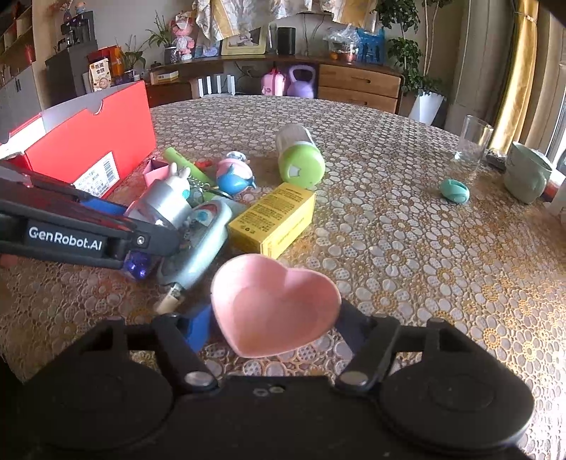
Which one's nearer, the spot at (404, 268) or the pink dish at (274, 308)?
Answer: The nearer one is the pink dish at (274, 308).
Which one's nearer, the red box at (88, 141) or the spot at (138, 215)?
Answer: The nearer one is the spot at (138, 215).
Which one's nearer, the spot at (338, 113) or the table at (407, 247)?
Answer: The nearer one is the table at (407, 247).
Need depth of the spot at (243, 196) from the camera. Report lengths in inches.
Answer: That's 10.2 in.
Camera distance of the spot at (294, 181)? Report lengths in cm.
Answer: Approximately 25.5 cm.
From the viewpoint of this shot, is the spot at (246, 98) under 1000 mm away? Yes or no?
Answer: Yes.
